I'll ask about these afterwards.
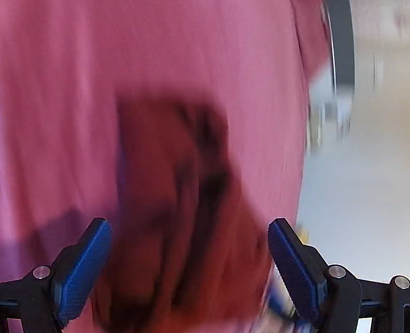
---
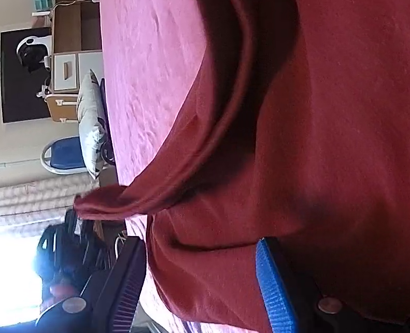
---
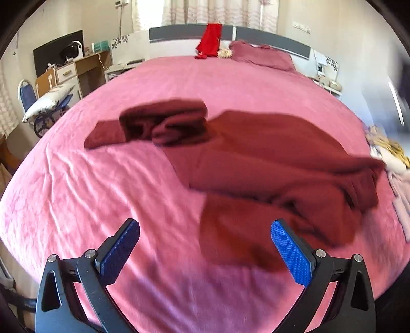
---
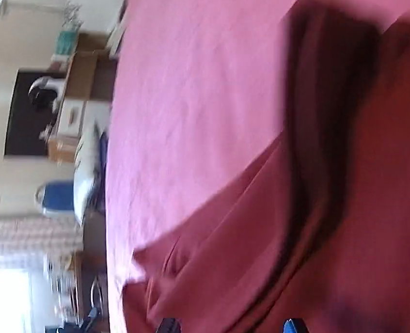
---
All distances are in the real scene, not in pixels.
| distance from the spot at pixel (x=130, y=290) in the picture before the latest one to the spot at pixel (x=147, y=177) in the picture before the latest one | 7 inches |
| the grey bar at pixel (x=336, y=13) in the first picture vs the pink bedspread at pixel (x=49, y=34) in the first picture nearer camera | The pink bedspread |
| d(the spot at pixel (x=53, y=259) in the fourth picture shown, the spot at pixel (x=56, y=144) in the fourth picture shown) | 32 inches |
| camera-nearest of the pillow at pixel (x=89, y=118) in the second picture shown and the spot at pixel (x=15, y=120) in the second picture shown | The pillow at pixel (x=89, y=118) in the second picture shown |
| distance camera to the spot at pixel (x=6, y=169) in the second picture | 80 inches |
